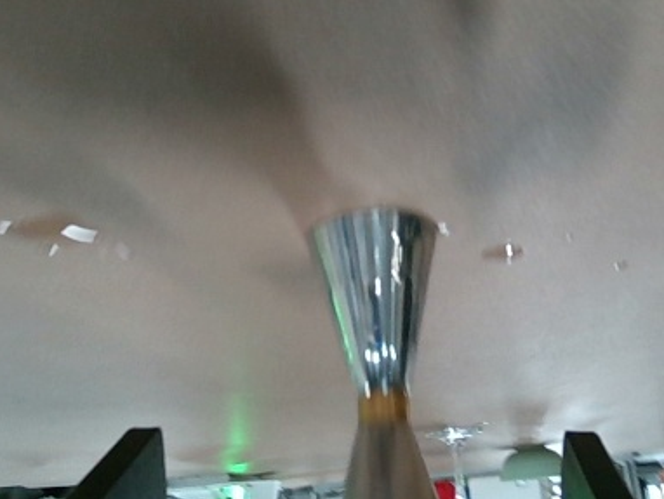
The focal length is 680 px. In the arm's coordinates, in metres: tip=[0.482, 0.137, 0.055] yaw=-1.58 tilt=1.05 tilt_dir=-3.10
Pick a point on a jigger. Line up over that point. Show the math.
Jigger: at (374, 296)
Going straight down, the gripper lands at: (362, 471)
Error right in the picture ~ 0.007 m
Error up in the picture ~ -0.008 m (measured parallel to the ground, though from here the point appears above the landing spot)
Picture right, in the arm's axes = (cos(yaw), sin(yaw)) = (cos(-1.58), sin(-1.58)) = (-0.009, -1.000)
Picture up, in the arm's axes = (-sin(yaw), cos(yaw)) = (1.000, -0.009)
Move = error right * picture right + error up * picture up = 0.007 * (-0.009, -1.000) + (-0.008) * (1.000, -0.009) = (-0.008, -0.007) m
New position = tip + move = (0.482, 0.137) + (-0.008, -0.007) = (0.474, 0.130) m
Length of the move = sqrt((-0.008)**2 + (-0.007)**2) = 0.011 m
Lined up before moving (within 0.02 m)? 0.011 < 0.02, so yes
